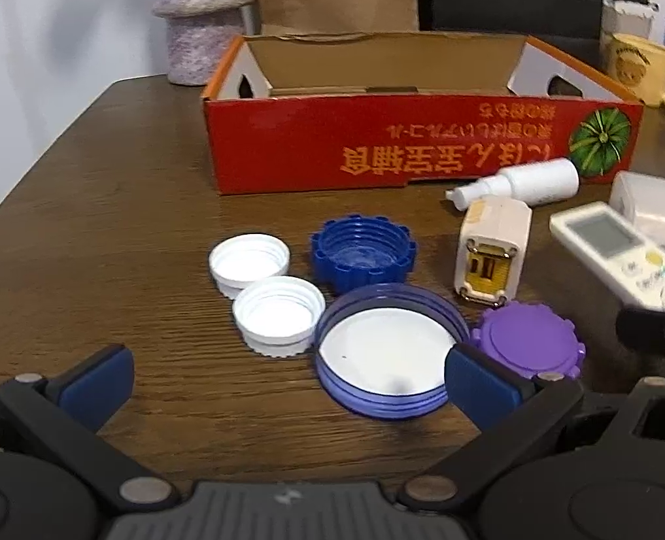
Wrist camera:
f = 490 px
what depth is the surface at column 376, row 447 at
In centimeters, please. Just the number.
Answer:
18.2
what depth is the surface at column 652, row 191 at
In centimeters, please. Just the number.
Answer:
25.9
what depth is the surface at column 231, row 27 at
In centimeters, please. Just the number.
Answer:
53.7
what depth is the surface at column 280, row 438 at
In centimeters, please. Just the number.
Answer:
18.6
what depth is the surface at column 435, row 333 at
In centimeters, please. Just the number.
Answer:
21.5
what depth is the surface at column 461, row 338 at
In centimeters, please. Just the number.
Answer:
21.2
